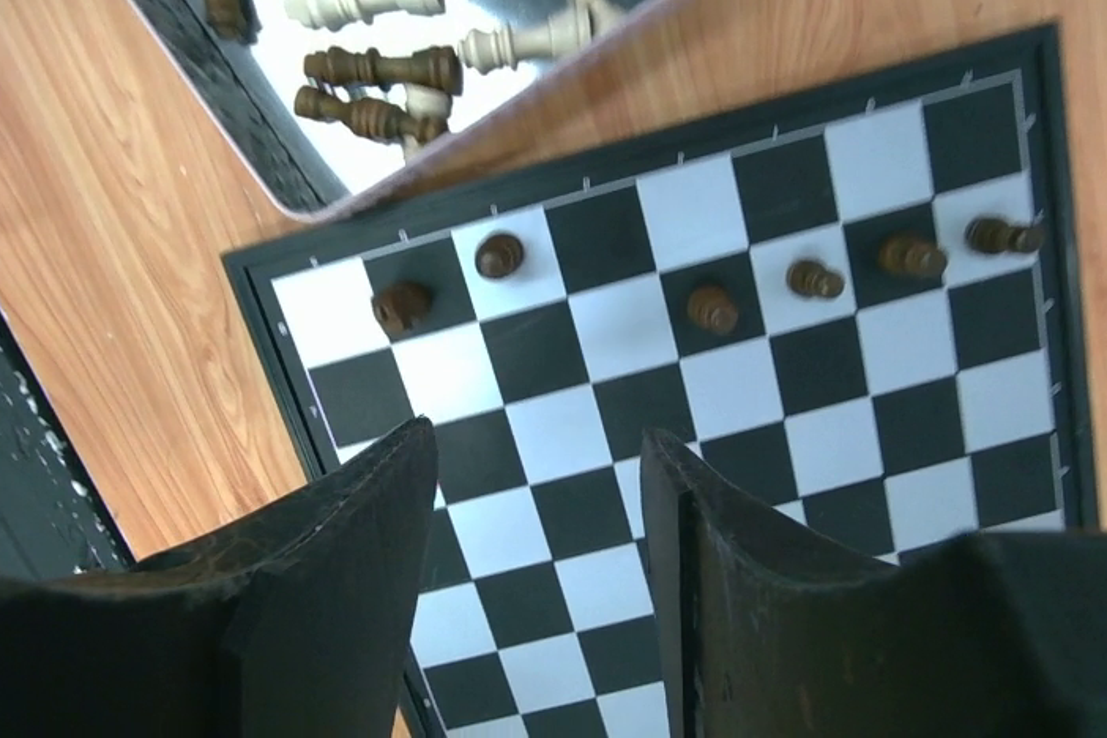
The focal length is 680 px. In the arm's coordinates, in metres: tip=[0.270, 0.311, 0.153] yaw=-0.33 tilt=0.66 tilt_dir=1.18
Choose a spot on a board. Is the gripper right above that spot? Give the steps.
Board: pixel (849, 437)
Going straight down, the gripper lands at: (536, 336)
Offset right in the picture ≈ 0.127 m
Offset up in the picture ≈ -0.043 m
Picture right, in the arm's axes = (cos(yaw), sin(yaw)) = (cos(-0.33), sin(-0.33)) = (0.946, -0.324)
Picture up, in the arm's axes = (-sin(yaw), cos(yaw)) = (0.324, 0.946)
Move = offset right * picture right + offset up * picture up = 0.127 * (0.946, -0.324) + (-0.043) * (0.324, 0.946) = (0.106, -0.082) m
New position = tip + move = (0.270, 0.311) + (0.106, -0.082) = (0.376, 0.229) m
Length of the move = sqrt(0.106^2 + (-0.082)^2) = 0.134 m
Lined up (within 0.02 m)? 0.134 >= 0.02, so no
